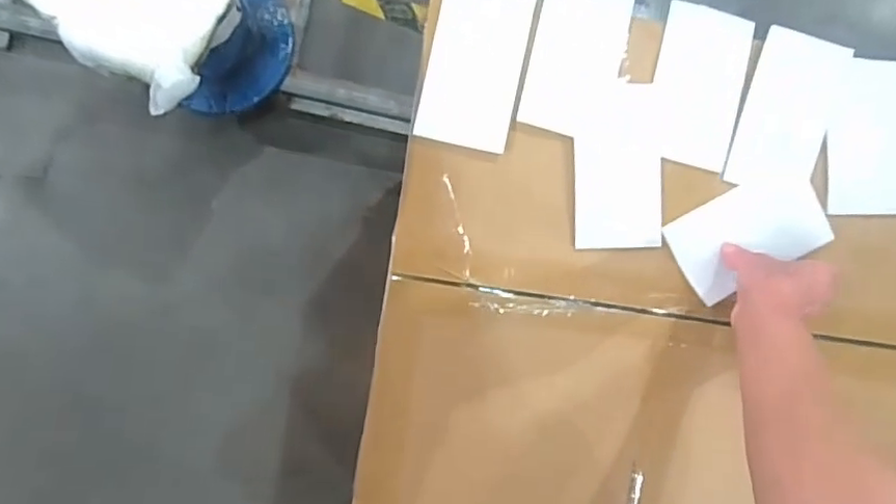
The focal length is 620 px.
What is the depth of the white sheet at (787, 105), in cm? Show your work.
Edge pixels: (791, 29), (739, 184)
Actual span ≈ 14.7 cm
Span in the image = √((791 − 739)² + (184 − 29)²) = 163 px
Distance from the camera = focal length × actual span ÷ span in the image = 620 × 14.7 ÷ 163 = 55.9 cm
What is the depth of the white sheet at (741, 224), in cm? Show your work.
Edge pixels: (680, 270), (817, 196)
Actual span ≈ 14.2 cm
Span in the image = √((817 − 680)² + (270 − 196)²) = 156 px
Distance from the camera = focal length × actual span ÷ span in the image = 620 × 14.2 ÷ 156 = 56.4 cm
